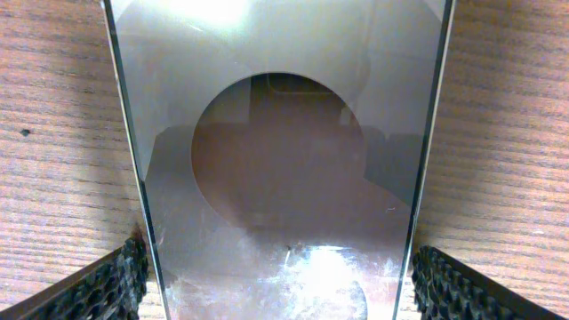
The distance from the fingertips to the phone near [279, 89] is 5.6 centimetres.
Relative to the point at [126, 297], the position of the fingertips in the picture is higher.
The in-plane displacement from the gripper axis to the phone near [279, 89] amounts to 0.1 centimetres to the left and 5.5 centimetres up.
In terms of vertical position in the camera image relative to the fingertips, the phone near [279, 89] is further up.
